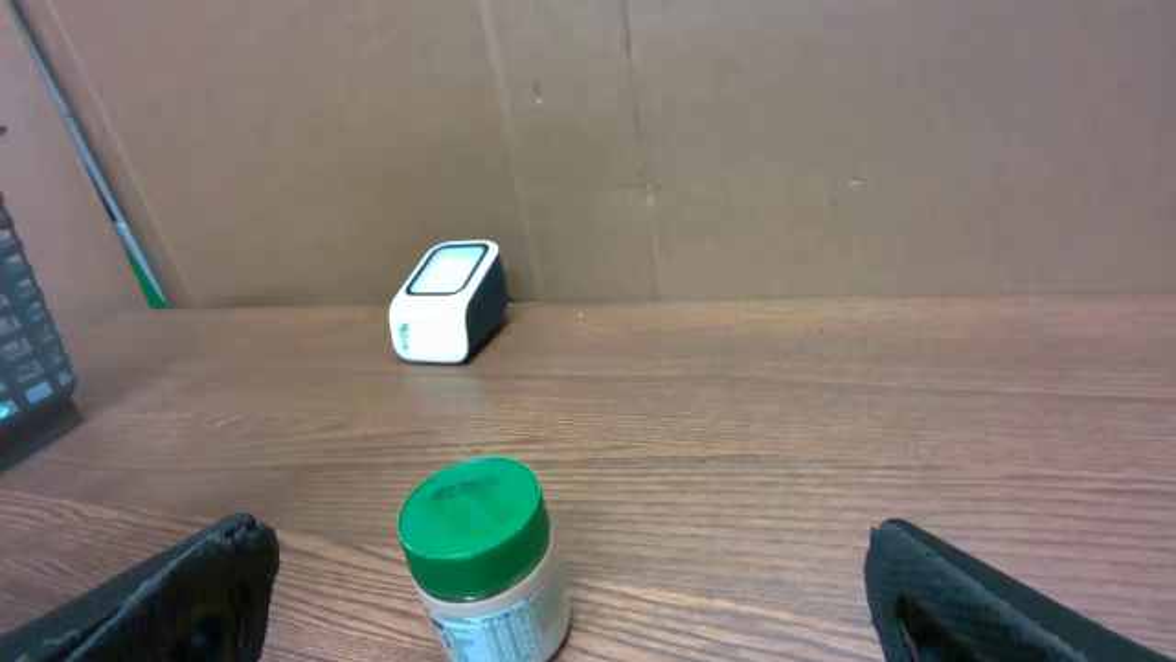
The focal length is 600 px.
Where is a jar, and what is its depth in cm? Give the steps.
Location: (474, 525)
Edge pixels: (415, 584), (554, 547)
Apparent size = sqrt((554 - 415)^2 + (584 - 547)^2) = 144 px
Real size ≈ 6.1 cm
Depth = focal length * real size / apparent size = 600 * 6.1 / 144 = 25.4 cm
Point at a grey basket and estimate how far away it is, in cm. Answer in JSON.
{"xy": [39, 379], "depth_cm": 54.9}
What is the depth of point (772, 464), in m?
0.384
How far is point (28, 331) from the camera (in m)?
0.541
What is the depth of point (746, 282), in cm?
61.4
